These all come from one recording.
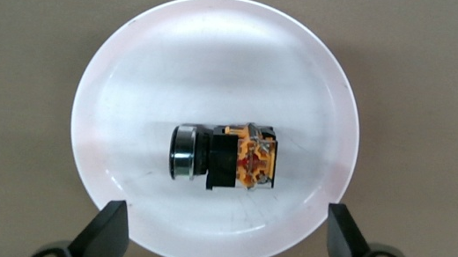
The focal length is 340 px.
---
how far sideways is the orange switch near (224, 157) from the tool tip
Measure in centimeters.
left by 0.6
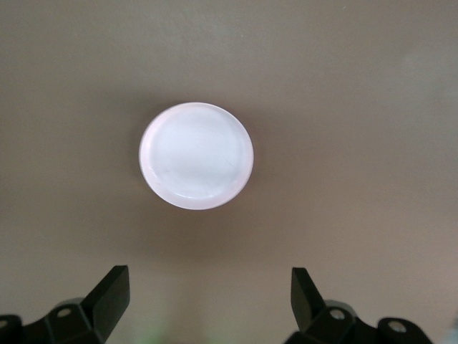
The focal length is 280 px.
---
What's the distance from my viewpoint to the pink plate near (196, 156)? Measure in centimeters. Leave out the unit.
46.8
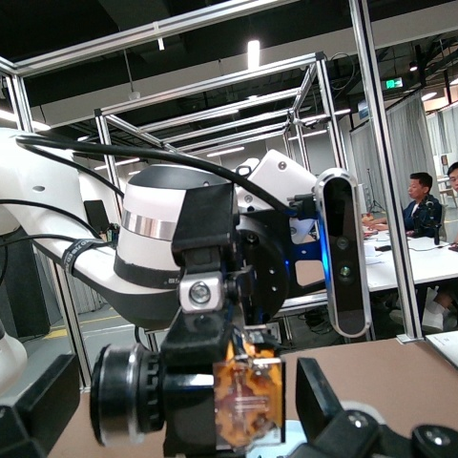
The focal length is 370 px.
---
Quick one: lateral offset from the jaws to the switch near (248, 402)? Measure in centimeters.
right by 2.4
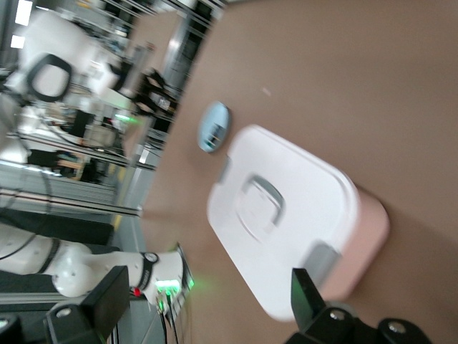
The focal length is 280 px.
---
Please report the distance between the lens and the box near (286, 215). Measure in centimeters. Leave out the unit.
42.5
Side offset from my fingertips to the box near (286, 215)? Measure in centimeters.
right by 9.9
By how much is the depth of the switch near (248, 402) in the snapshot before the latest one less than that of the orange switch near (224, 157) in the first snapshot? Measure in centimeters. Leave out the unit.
5.5
